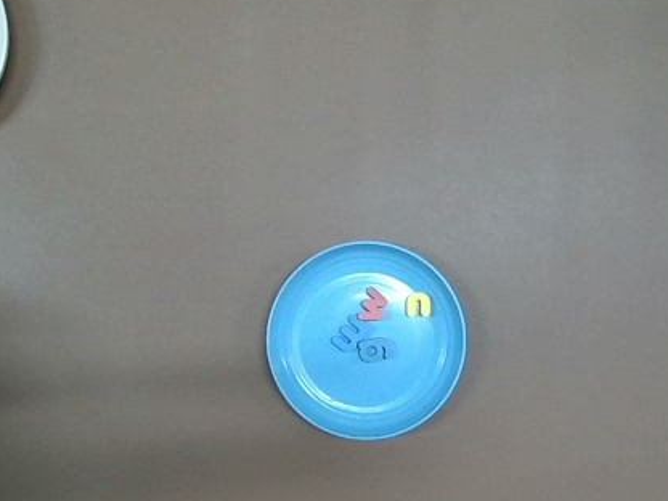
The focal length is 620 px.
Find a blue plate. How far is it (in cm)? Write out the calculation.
Position in the image: (366, 320)
Endpoints: (366, 241), (366, 439)
Span in pixels = 439 − 241 = 198 px
True span ≈ 19.7 cm
Distance = focal length × true span / span in pixels = 620 × 19.7 / 198 = 61.7 cm
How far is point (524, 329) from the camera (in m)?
0.64
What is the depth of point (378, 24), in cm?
61.0
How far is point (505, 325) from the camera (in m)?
0.64
